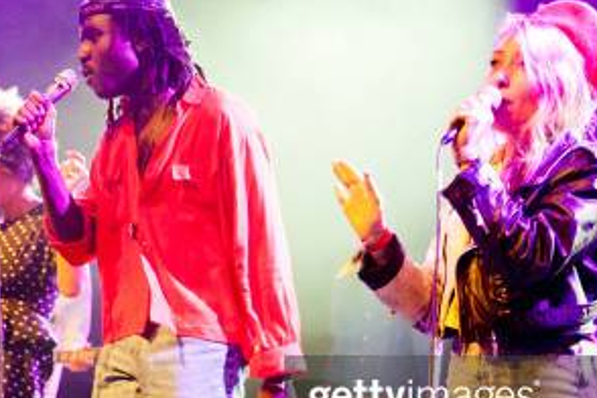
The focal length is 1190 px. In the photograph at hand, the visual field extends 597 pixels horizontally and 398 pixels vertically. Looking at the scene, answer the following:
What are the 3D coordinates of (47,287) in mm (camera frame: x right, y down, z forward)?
(-986, 345, 4612)

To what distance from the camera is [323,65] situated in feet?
26.7

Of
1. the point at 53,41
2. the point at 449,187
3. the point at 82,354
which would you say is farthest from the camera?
the point at 53,41

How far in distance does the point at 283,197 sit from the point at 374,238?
4683mm

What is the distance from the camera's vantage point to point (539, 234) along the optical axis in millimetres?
2919

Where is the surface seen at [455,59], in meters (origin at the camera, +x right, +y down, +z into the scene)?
(1.03, -0.91, 8.12)

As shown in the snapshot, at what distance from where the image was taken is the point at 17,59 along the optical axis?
7493 millimetres

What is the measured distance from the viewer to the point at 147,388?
124 inches

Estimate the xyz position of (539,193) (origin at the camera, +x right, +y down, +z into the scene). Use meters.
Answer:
(0.61, -0.01, 3.13)

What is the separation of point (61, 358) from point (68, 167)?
144 centimetres

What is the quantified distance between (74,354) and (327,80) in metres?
3.09

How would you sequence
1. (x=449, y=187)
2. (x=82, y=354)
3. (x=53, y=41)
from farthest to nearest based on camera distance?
(x=53, y=41) → (x=82, y=354) → (x=449, y=187)

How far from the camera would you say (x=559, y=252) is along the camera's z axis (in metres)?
2.94

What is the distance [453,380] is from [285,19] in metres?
5.17

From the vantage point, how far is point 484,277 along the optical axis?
10.3 ft

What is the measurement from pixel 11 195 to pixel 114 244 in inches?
57.5

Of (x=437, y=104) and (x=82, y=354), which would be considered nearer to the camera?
(x=82, y=354)

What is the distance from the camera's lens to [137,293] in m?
3.27

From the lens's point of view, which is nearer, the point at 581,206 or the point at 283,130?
the point at 581,206

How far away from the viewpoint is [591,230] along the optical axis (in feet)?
9.90

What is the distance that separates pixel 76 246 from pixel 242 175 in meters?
0.59

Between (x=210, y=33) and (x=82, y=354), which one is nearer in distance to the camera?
(x=82, y=354)

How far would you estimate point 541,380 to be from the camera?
300cm
